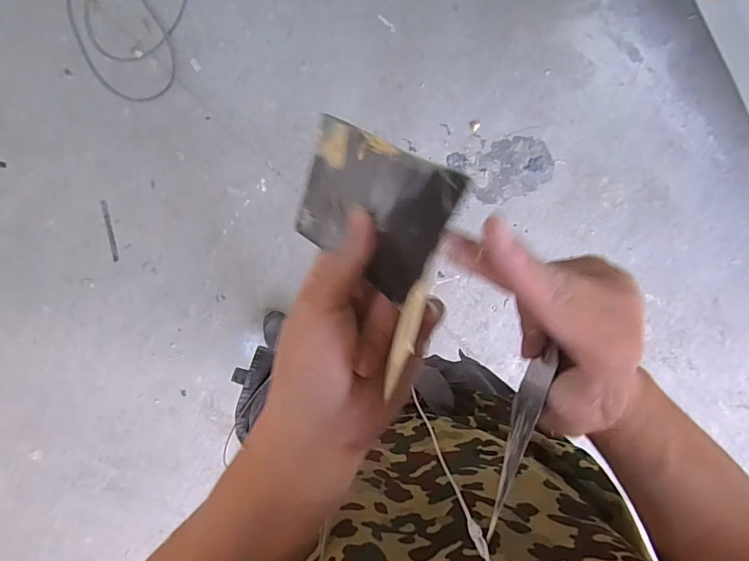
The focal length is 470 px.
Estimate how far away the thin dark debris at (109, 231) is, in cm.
135.3
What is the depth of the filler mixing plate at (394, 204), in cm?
25.1
